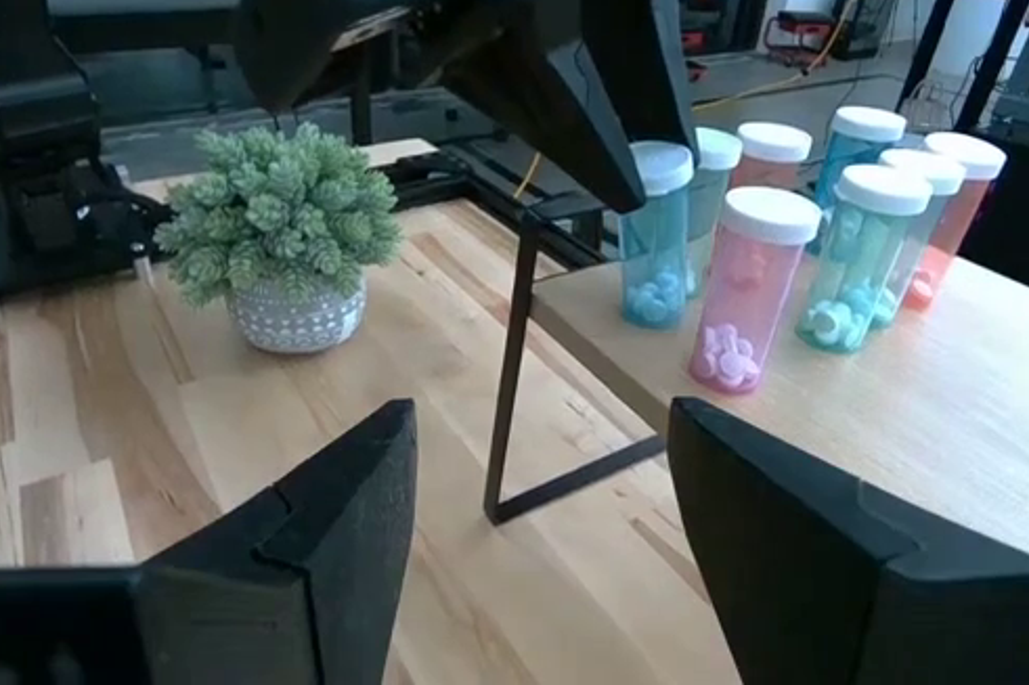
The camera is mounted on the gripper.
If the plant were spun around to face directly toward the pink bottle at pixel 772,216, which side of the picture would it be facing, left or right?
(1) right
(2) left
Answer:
1
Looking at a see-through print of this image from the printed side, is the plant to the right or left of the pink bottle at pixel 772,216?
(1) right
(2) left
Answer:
2
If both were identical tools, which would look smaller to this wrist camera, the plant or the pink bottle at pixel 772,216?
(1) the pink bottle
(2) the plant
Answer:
2
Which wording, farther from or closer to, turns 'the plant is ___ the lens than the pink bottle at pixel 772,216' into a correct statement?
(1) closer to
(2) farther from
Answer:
2
